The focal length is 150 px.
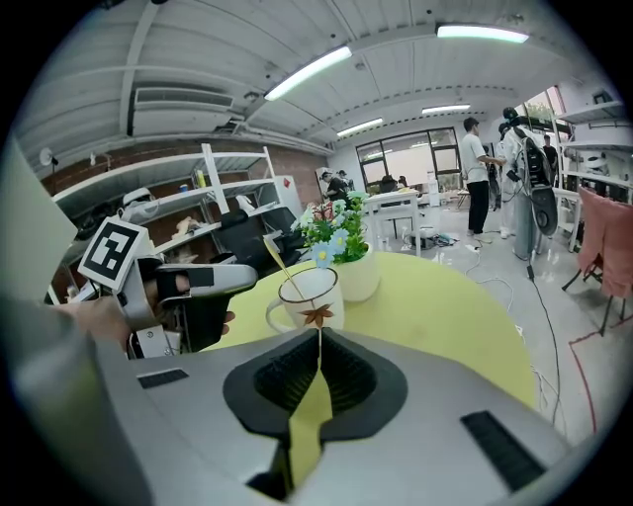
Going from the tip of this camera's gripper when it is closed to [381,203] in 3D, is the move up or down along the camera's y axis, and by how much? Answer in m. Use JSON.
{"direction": "up", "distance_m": 0.662}

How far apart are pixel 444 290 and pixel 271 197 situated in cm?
284.0

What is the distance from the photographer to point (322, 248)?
0.712 feet

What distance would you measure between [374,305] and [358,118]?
499.9cm

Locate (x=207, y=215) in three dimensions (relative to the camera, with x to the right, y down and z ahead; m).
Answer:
(-1.748, -0.596, 1.966)

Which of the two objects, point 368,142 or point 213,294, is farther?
point 368,142

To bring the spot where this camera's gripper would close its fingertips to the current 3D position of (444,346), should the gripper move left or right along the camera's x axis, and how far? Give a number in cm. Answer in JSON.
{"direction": "right", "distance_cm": 18.3}

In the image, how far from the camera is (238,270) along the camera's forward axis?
0.15m

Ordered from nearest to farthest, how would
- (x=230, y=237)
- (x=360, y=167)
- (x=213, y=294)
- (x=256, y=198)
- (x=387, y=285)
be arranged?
(x=213, y=294)
(x=387, y=285)
(x=230, y=237)
(x=256, y=198)
(x=360, y=167)

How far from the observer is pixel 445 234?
212.5cm

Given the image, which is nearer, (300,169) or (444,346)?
(444,346)

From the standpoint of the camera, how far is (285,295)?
0.666ft

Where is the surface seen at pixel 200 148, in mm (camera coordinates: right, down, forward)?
(-2032, -1794, 1821)

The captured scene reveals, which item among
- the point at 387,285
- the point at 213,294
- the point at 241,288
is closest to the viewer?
the point at 213,294

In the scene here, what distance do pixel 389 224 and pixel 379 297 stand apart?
3.52m

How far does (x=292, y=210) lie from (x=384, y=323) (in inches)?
111.28

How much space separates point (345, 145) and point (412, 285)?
627.8cm

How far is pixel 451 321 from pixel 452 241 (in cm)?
244.4

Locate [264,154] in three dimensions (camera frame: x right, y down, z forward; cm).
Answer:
(-93.0, -167.1, 215.7)

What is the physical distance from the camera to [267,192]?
2.58 meters

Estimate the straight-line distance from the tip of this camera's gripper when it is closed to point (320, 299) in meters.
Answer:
0.07

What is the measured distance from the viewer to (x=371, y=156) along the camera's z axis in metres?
4.82

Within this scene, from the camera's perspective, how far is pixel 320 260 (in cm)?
21.7

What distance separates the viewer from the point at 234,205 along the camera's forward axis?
91.92 inches

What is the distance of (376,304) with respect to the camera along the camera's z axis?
27.5 centimetres

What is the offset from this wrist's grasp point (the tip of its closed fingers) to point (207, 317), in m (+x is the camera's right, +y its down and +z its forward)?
(-0.127, 0.022, 0.039)
